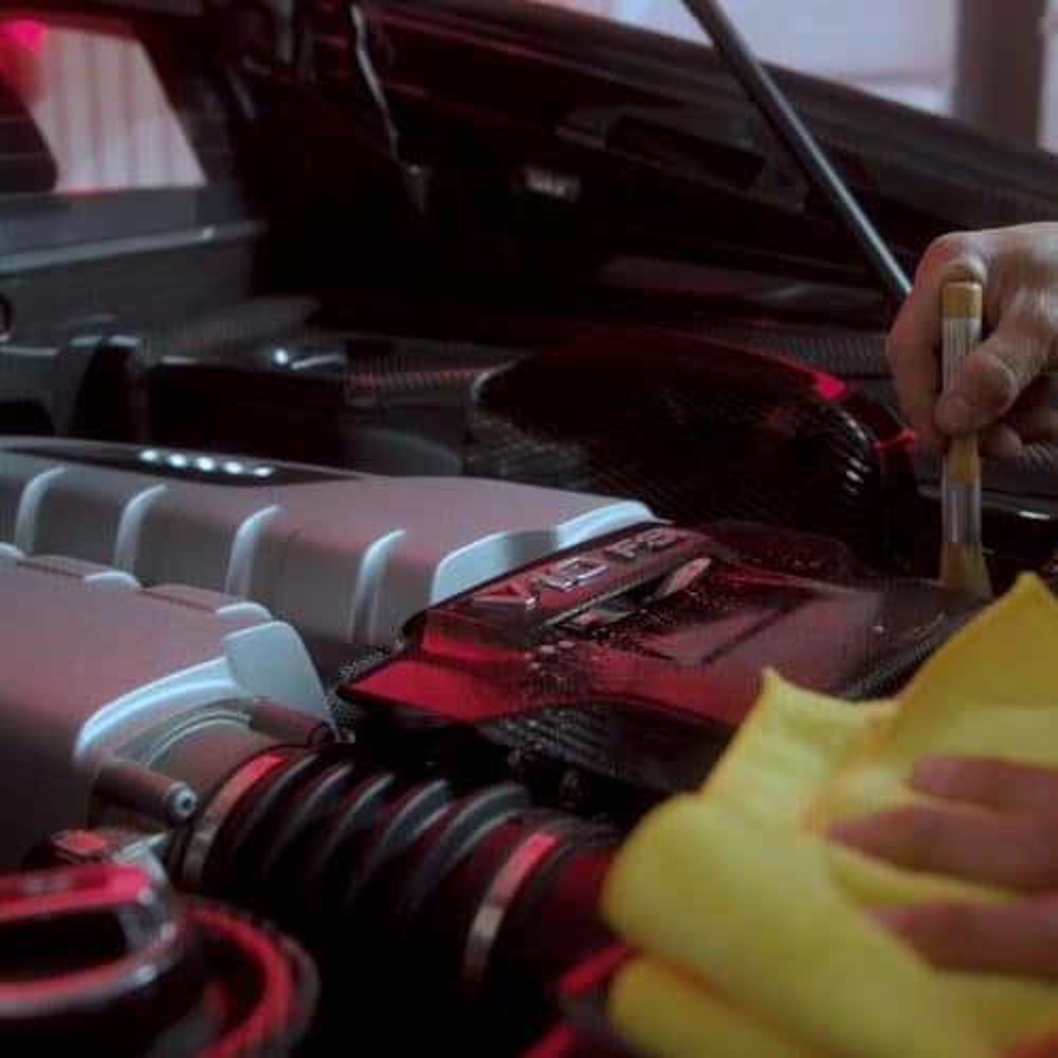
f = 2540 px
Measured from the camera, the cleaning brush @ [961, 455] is 128.3 cm away.
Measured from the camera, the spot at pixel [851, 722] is 97.4 cm away.
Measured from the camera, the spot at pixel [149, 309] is 175.1 cm away.
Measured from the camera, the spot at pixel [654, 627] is 117.4 cm away.
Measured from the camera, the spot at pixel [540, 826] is 101.3 cm away.
